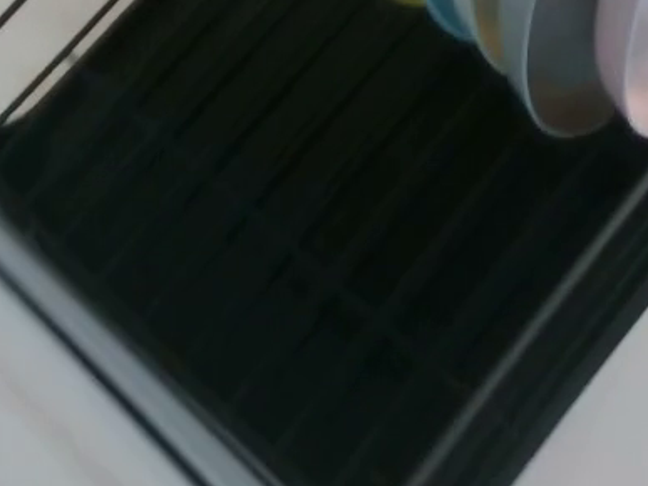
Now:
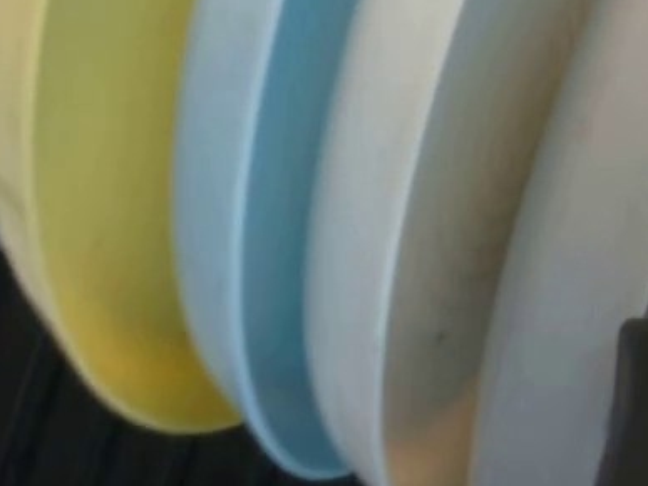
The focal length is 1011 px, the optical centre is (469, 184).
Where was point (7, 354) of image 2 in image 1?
out of view
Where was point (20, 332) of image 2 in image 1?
out of view
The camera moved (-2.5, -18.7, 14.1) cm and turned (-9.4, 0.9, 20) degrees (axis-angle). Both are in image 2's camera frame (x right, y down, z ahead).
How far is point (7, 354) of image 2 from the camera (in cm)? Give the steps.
In image 1: out of view, so can't triangulate
Estimated depth ≈ 34.2 cm
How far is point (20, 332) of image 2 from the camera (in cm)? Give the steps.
In image 1: out of view, so can't triangulate
Estimated depth ≈ 34.1 cm
